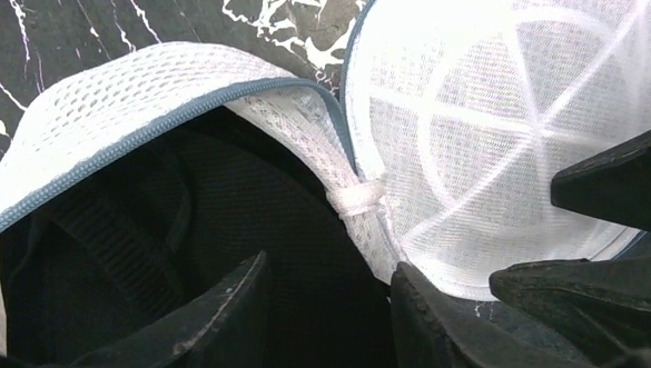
Which is farther from the spot the photo was taken from, point <493, 258> or point <302, 221>? Answer: point <493, 258>
What's the depth of point <412, 367> in this frame? Measure in centimetres. Answer: 10.3 cm
Give me the range from the camera to point <148, 169>. Measure in centimetres. Answer: 15.8 cm
Can you estimate how far point <148, 169> is from point <455, 314>? Measure in centimetres. Answer: 10.9 cm
